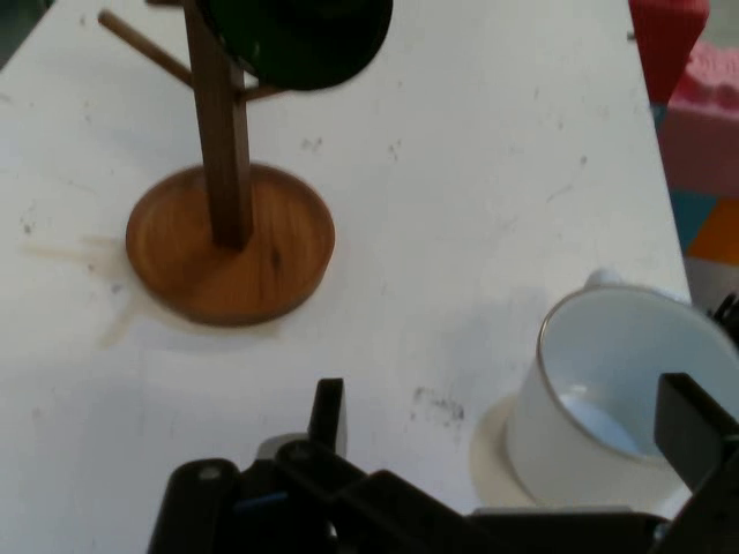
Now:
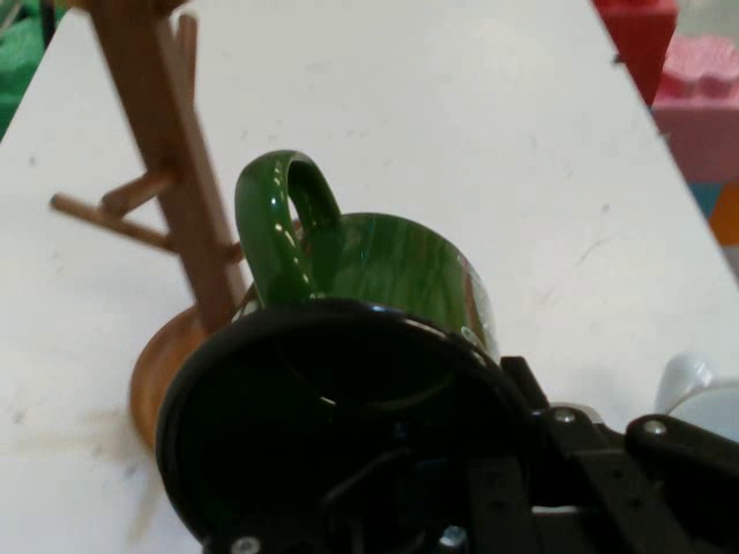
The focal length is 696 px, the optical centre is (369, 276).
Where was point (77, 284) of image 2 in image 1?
[99, 132]
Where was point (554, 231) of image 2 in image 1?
[532, 172]
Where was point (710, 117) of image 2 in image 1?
[720, 126]
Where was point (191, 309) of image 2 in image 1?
[194, 168]
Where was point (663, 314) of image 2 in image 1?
[606, 257]
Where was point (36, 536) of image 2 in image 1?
[26, 321]
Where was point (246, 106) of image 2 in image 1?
hidden
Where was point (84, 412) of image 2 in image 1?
[86, 235]
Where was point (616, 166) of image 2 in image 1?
[602, 129]
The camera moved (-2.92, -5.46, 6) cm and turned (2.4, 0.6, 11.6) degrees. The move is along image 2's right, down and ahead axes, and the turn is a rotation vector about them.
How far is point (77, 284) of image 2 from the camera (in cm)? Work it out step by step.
In image 1: (99, 132)
Lens distortion: small
Without the rotation = (99, 132) rotated by (-2.4, -0.6, -11.6) degrees = (72, 219)
Disparity in y = 219 - 284 = -65 px
Pixels from centre = 219 - 276 = -57 px
Depth = (focal length * move down - pixels from centre * move ahead) / disparity = (696 * (-5.46) - (-57) * 6) / (-65) = (-3800.16 - (-342)) / (-65) = -3458.16 / (-65) = 53.2 cm
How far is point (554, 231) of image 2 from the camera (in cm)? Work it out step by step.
In image 1: (532, 172)
Lens distortion: small
Without the rotation = (532, 172) rotated by (-2.4, -0.6, -11.6) degrees = (502, 172)
Disparity in y = 172 - 231 = -59 px
Pixels from centre = 172 - 276 = -104 px
Depth = (focal length * move down - pixels from centre * move ahead) / disparity = (696 * (-5.46) - (-104) * 6) / (-59) = (-3800.16 - (-624)) / (-59) = -3176.16 / (-59) = 53.8 cm
